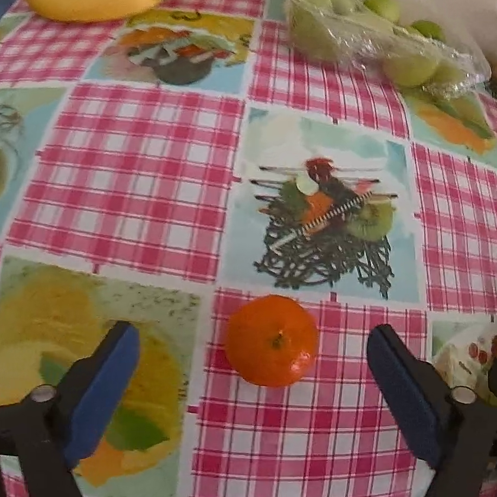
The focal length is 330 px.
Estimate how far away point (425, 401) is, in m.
0.067
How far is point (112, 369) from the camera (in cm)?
7.9
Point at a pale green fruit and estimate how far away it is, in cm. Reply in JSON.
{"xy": [378, 2], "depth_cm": 24.3}
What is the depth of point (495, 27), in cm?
26.3
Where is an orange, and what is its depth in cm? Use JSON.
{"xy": [270, 344], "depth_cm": 12.2}
